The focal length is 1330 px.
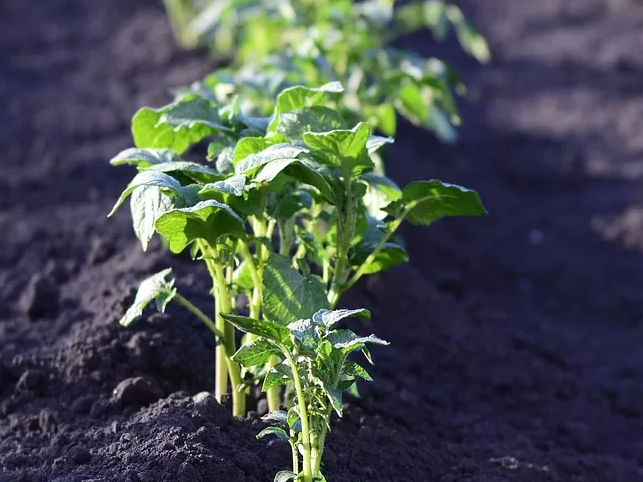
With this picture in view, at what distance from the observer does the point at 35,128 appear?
580 cm

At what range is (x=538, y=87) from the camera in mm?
6919

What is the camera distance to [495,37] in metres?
7.76

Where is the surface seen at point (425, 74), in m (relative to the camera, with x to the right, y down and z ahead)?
(0.31, -0.50, 3.98)

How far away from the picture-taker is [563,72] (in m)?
7.10

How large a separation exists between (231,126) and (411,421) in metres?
0.93

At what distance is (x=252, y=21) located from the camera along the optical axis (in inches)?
192

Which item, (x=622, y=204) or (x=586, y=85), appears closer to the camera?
(x=622, y=204)

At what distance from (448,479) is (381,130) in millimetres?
1452

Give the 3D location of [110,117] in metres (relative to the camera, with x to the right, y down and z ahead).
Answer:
(-0.92, -0.54, 5.76)

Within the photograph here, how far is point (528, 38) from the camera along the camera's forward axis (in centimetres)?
771

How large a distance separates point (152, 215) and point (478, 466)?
1153mm

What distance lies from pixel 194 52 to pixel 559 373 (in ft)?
9.67

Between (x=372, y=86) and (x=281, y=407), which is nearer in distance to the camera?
(x=281, y=407)

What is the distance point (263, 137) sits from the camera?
287 cm

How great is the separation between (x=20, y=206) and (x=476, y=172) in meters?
1.98

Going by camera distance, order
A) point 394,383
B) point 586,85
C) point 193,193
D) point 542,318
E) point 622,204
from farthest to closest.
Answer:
point 586,85, point 622,204, point 542,318, point 394,383, point 193,193

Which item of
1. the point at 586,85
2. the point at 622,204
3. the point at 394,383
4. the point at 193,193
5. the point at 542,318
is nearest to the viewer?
the point at 193,193

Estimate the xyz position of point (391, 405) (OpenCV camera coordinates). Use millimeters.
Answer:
(182, 429, 3463)

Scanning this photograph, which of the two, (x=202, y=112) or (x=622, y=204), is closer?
(x=202, y=112)

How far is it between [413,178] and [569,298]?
0.74 metres

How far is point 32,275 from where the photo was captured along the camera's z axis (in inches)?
169

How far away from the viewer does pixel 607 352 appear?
451 centimetres
